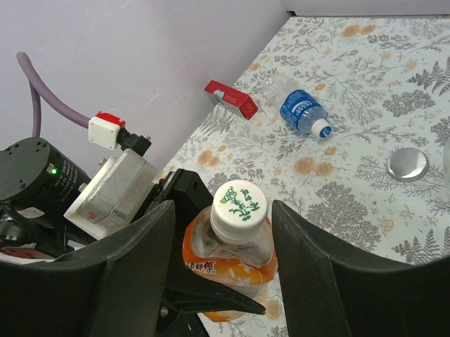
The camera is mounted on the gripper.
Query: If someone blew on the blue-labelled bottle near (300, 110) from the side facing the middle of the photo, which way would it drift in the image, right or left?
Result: Right.
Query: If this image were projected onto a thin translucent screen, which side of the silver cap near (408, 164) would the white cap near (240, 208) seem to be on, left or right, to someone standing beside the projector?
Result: Left.
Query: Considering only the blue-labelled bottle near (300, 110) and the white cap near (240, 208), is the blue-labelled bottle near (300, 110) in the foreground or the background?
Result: The background.
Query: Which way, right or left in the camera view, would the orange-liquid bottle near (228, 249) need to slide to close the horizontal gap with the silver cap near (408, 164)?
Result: Right.
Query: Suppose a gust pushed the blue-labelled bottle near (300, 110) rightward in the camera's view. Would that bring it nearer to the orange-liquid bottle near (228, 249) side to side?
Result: No.
